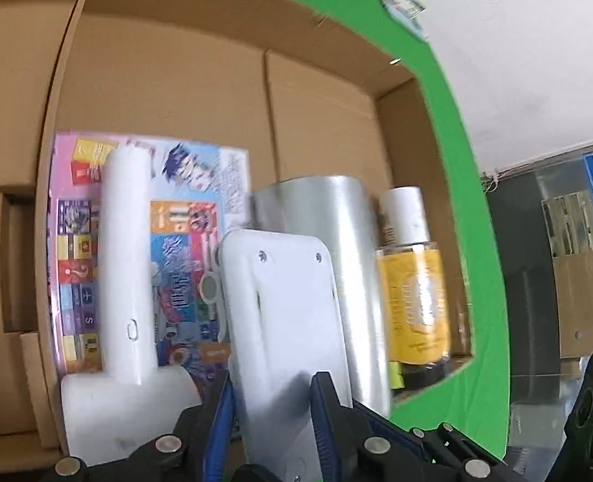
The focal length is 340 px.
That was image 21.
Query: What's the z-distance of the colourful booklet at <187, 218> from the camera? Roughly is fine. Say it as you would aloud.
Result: one hundred eighty-three millimetres
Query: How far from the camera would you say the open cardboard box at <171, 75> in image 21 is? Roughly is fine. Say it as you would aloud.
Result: two hundred thirty-seven millimetres
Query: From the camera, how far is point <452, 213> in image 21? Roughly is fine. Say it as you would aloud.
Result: three hundred twenty-six millimetres
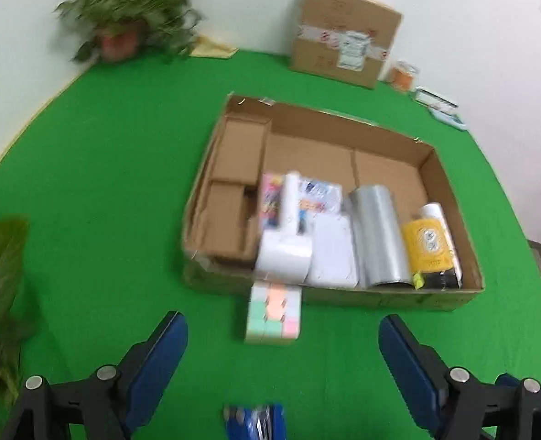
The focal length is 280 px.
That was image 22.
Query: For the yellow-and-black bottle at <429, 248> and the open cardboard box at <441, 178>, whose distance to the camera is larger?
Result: the open cardboard box
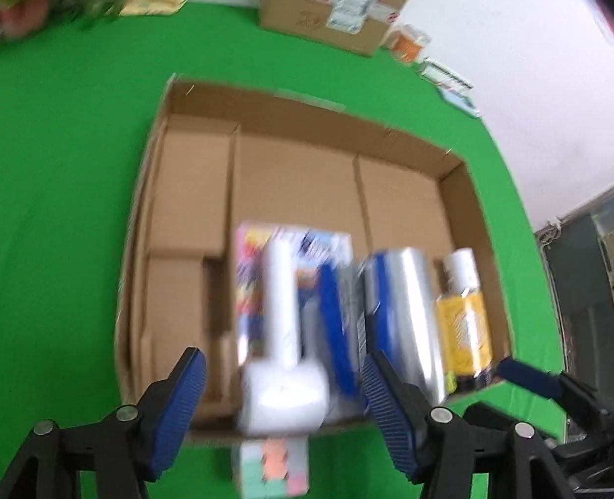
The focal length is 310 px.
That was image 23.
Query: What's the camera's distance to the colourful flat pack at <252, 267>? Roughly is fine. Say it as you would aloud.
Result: two hundred seventy-seven millimetres
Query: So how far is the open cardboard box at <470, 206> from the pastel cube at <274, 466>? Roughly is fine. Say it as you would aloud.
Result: four hundred thirty millimetres
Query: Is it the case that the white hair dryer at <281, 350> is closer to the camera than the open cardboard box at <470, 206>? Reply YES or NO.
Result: YES
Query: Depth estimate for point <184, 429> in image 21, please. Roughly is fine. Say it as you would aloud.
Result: eighty-three millimetres
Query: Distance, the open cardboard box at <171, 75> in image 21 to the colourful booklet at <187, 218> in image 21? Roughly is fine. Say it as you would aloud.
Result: one hundred thirty-nine millimetres
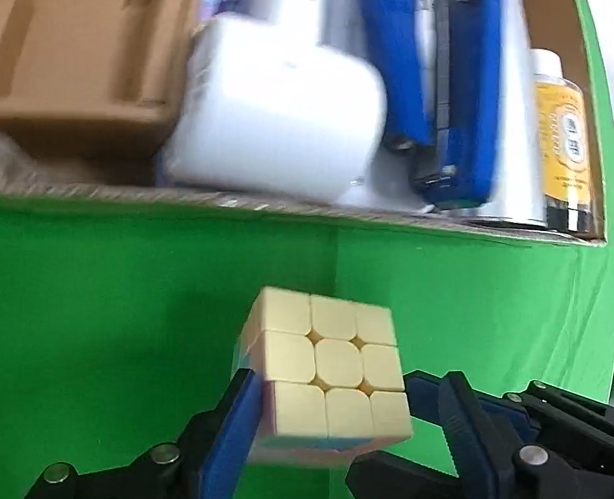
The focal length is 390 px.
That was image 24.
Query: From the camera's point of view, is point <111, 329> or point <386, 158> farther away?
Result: point <386, 158>
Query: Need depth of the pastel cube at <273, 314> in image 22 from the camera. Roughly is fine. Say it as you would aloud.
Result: two hundred ninety-four millimetres
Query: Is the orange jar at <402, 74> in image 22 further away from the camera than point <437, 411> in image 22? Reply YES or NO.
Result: YES
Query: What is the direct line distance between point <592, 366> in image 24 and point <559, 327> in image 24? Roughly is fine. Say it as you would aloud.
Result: one hundred eighty-two millimetres
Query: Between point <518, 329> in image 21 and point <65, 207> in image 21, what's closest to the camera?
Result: point <65, 207> in image 21
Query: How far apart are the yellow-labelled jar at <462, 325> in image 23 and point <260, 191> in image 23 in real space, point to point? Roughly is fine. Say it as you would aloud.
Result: two hundred seventy-seven millimetres
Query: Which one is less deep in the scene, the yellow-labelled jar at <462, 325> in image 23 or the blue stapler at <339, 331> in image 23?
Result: the blue stapler
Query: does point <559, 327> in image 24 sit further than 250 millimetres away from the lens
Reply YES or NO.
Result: YES
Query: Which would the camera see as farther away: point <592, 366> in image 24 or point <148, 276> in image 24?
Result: point <592, 366> in image 24
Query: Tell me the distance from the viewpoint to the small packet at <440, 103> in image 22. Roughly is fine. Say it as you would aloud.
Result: eight hundred twelve millimetres
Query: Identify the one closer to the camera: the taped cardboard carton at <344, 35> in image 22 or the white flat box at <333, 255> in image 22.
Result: the white flat box
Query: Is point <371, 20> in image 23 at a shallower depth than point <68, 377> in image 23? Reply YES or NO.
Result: NO
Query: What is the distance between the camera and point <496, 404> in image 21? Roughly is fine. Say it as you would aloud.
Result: four hundred ninety-eight millimetres
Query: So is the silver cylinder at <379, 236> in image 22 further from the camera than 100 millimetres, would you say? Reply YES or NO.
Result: YES
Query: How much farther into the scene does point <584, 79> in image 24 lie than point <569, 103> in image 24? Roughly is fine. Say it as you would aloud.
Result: sixty-six millimetres
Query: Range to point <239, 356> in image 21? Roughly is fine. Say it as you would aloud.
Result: one hundred twelve millimetres
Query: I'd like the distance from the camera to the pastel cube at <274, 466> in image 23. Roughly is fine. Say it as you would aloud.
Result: two hundred three millimetres
